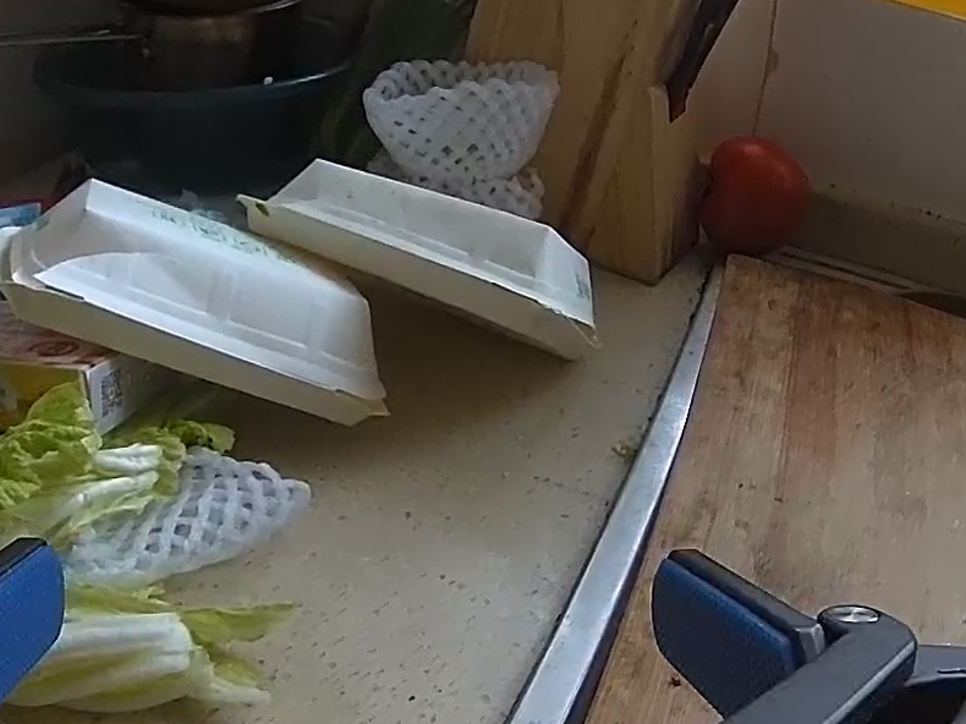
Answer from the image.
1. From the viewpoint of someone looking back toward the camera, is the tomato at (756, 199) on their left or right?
left
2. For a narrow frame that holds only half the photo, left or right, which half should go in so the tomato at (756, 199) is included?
right
